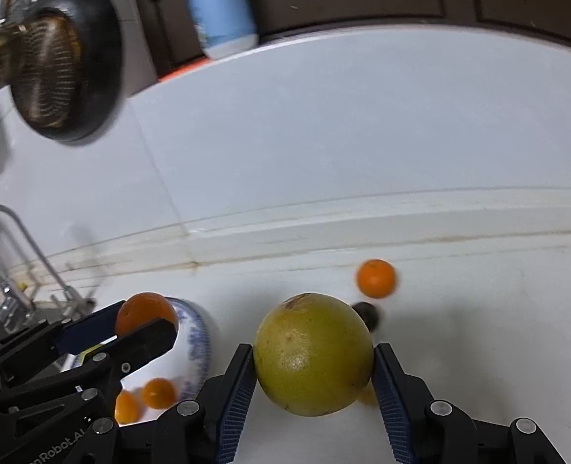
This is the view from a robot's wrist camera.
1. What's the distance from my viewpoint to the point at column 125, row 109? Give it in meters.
Around 0.307 m
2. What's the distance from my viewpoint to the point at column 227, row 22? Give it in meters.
Around 0.251 m
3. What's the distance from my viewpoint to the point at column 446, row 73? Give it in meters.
Around 0.237 m
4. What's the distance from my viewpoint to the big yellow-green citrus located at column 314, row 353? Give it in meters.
Around 0.095 m
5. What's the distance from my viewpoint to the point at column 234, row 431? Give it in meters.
Around 0.077 m
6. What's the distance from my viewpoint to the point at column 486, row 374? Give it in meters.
Around 0.189 m
